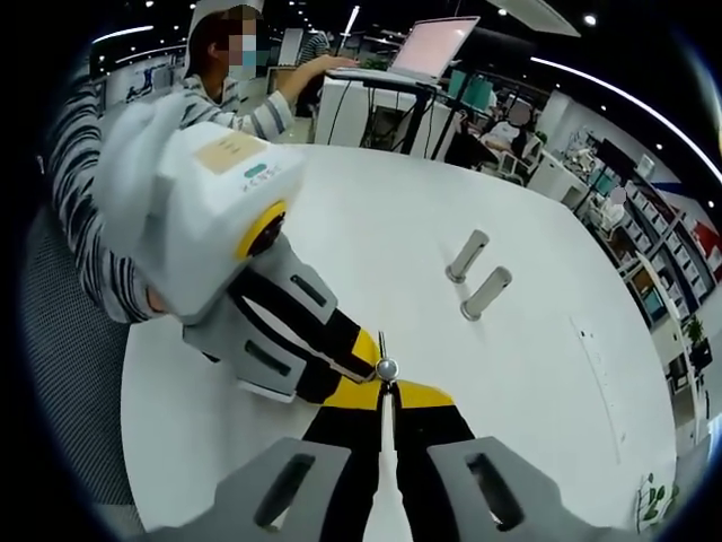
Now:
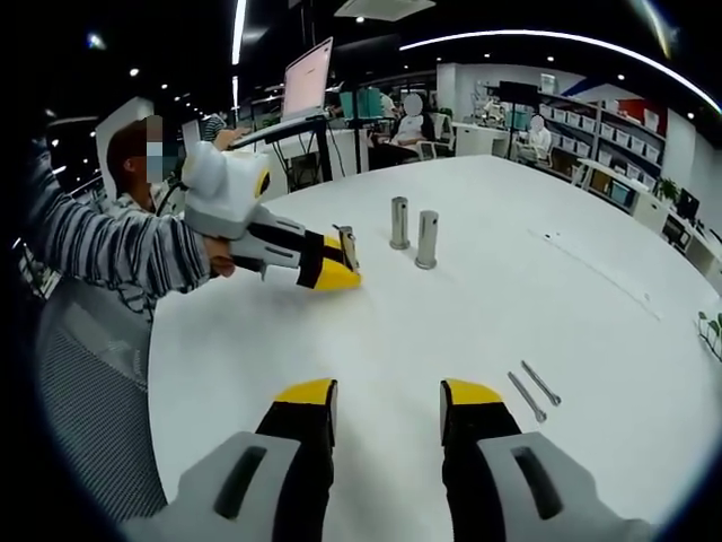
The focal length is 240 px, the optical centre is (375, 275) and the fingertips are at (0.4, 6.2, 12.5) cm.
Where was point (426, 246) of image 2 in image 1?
[482, 298]
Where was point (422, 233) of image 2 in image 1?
[485, 284]
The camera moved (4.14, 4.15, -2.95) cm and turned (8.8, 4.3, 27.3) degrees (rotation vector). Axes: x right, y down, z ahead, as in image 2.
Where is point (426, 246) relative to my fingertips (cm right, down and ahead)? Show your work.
Match in image 1: (482, 298)
Lens distortion: too large to triangulate
Depth by eye ≈ 25.4 cm
Right of the camera ≈ 5.5 cm
Down from the camera ≈ -3.2 cm
From the fingertips = (right, down, depth) - fingertips = (5.5, -3.2, 25.4) - (0.4, 6.2, 12.5) = (5.1, -9.4, 12.9) cm
Between the fingers? no
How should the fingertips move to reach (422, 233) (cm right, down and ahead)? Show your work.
Match in image 1: (485, 284)
Lens distortion: too large to triangulate
Depth by eye ≈ 24.7 cm
Right of the camera ≈ 5.0 cm
Down from the camera ≈ -4.5 cm
From the fingertips = (right, down, depth) - fingertips = (5.0, -4.5, 24.7) - (0.4, 6.2, 12.5) = (4.6, -10.7, 12.2) cm
Between the fingers? no
